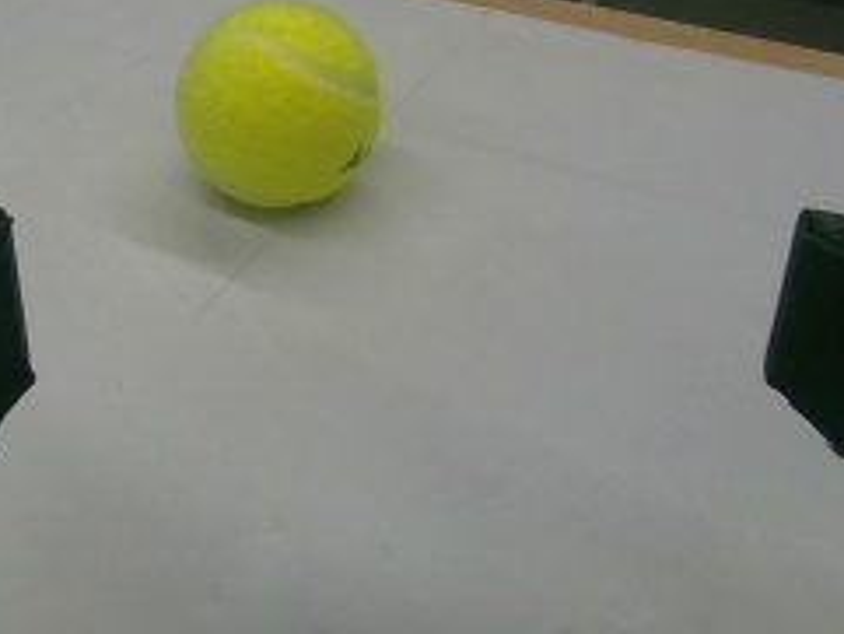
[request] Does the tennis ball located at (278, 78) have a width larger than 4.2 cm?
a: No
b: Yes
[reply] b: Yes
